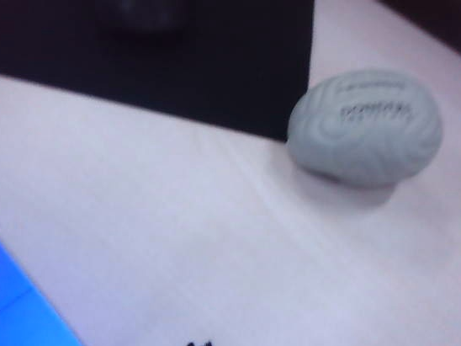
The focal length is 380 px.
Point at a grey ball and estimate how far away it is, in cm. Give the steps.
Location: (365, 128)
Opposite edges: (288, 128), (441, 128)
Size in the image = 441 − 288 = 153 px
Physical size ≈ 7.1 cm
Depth = focal length × physical size / size in the image = 380 × 7.1 / 153 = 17.6 cm
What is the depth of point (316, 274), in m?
0.179
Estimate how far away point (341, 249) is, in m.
0.189
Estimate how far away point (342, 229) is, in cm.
19.5
